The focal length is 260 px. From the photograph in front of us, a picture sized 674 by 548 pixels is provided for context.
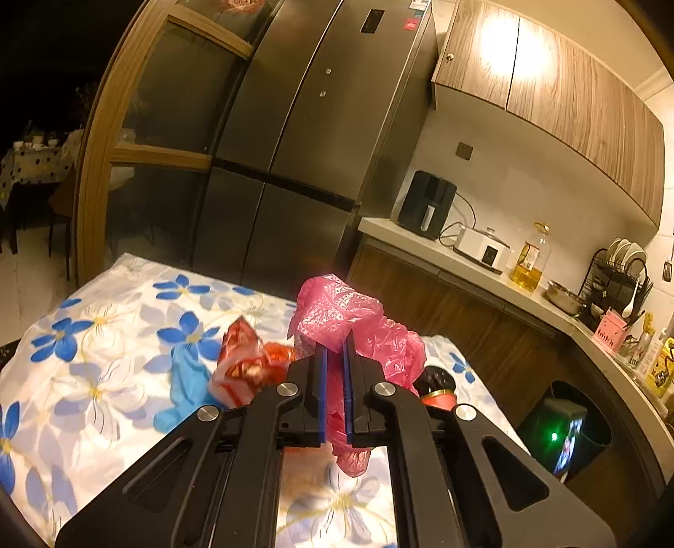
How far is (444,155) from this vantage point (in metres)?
1.260

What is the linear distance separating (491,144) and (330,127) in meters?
0.994

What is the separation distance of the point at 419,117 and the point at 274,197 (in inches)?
33.19

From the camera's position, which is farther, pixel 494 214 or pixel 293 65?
pixel 494 214

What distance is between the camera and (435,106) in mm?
1159

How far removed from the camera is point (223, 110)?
993 millimetres

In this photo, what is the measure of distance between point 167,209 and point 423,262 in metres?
1.148

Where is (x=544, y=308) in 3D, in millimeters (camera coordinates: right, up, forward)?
(780, -121, 735)

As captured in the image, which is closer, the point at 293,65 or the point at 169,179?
the point at 293,65

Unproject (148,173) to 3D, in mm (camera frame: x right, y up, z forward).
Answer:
(-778, 426, 822)

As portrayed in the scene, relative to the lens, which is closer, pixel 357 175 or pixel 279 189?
pixel 357 175

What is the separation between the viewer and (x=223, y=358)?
0.201 metres

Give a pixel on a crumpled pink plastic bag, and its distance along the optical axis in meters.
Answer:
[337, 312], 0.119 meters

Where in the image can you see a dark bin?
[565, 426]

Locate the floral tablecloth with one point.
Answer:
[97,358]

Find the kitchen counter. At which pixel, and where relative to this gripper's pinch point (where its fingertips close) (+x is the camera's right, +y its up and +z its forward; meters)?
(449,258), offset (0.401, 0.097, 0.718)

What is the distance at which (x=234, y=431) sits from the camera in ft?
0.198

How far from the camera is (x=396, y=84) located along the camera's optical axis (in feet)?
2.202

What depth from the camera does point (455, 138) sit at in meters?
1.214

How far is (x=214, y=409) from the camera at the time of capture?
0.206 feet

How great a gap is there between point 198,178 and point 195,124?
0.274 meters

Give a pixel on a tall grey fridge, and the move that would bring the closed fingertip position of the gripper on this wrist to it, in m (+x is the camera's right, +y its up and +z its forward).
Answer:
(294, 126), offset (-0.146, 0.578, 0.698)
